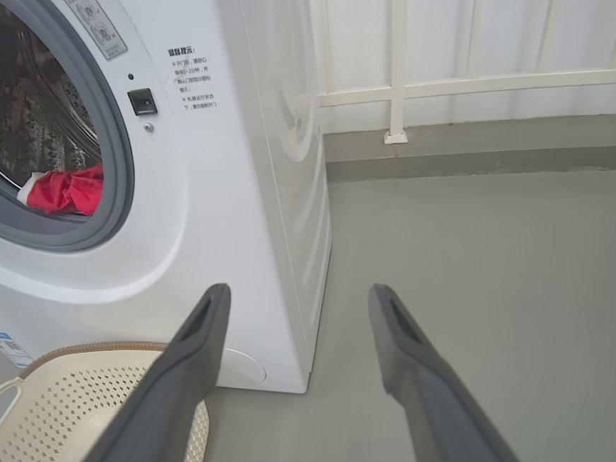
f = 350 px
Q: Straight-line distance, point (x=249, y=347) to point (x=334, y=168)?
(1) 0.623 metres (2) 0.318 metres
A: 1
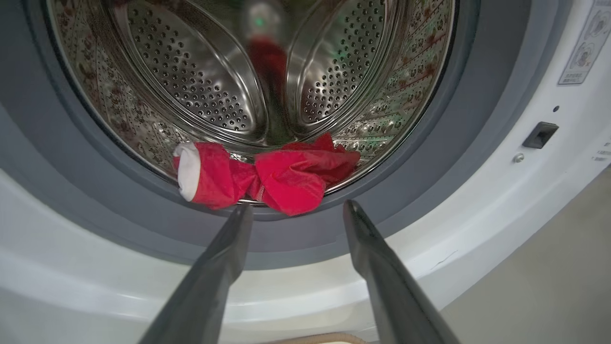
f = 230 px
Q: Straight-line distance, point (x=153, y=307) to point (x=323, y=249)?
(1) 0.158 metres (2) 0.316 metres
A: 1
